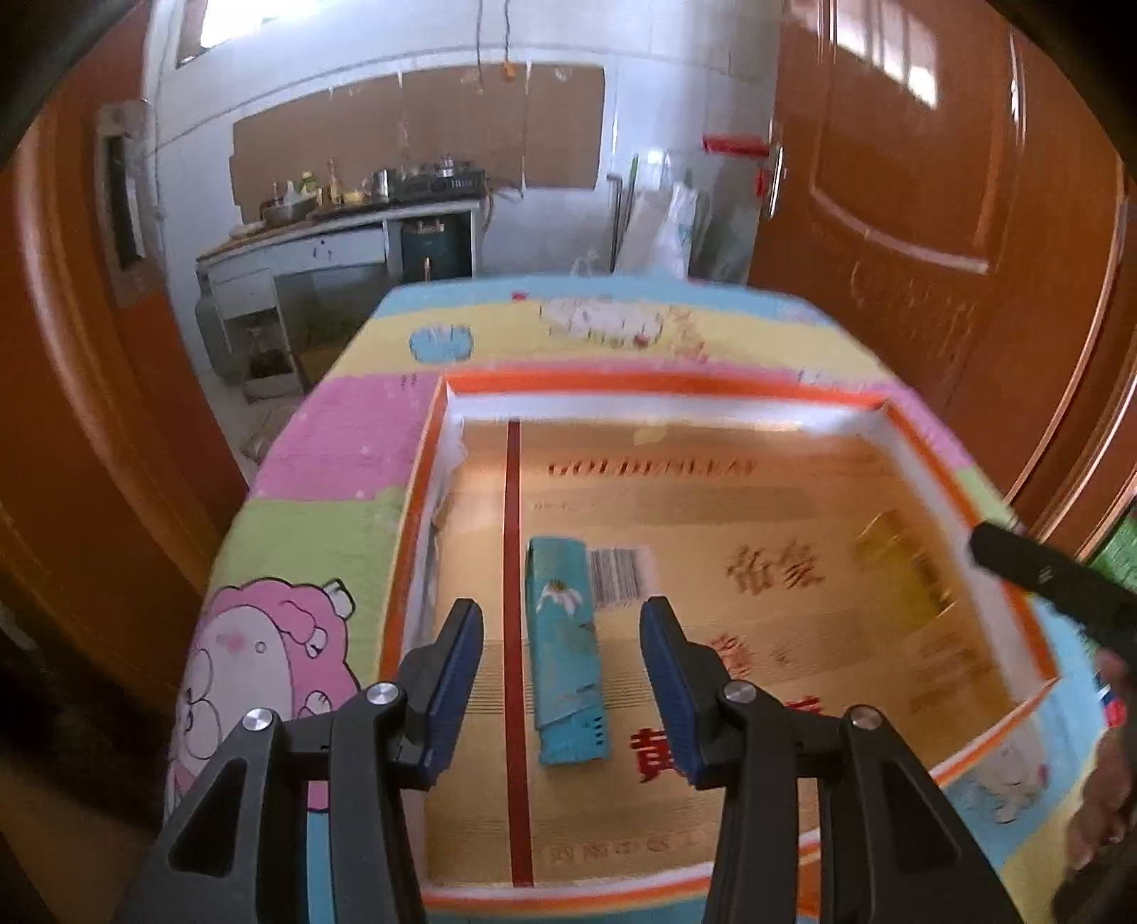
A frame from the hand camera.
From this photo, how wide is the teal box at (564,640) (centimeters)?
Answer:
2.3 centimeters
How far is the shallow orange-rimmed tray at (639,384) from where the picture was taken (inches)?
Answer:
9.2 inches
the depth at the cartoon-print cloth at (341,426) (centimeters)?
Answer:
24.2 centimeters
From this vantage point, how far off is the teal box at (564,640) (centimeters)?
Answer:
14.0 centimeters
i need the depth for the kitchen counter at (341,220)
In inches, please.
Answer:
46.2 inches
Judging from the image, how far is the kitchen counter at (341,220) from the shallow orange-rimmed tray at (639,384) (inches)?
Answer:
61.3 inches
